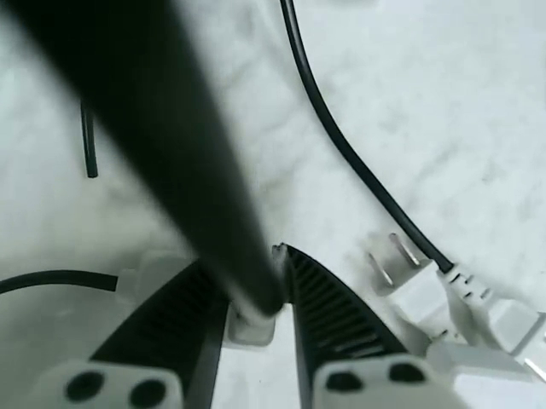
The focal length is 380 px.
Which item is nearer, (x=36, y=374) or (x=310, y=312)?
(x=310, y=312)

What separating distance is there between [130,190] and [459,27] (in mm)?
152

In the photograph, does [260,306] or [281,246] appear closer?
[260,306]

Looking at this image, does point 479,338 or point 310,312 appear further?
point 479,338

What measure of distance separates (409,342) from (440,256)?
3.5 centimetres

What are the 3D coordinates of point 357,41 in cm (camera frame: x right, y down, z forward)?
(3.2, -6.8, 16.1)

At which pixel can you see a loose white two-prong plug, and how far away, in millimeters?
[417, 294], 137 millimeters

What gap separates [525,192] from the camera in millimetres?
158

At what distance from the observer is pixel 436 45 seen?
16.3 cm

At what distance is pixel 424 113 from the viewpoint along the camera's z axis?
0.16 meters

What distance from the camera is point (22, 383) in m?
0.14

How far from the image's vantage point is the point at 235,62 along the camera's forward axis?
0.511 feet

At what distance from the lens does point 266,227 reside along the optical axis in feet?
0.49

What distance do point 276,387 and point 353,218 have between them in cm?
6.9

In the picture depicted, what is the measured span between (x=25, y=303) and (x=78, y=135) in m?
0.07

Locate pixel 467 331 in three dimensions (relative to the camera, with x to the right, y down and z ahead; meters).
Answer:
(0.071, 0.048, 0.146)

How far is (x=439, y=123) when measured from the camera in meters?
0.16

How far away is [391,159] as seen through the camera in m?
0.15
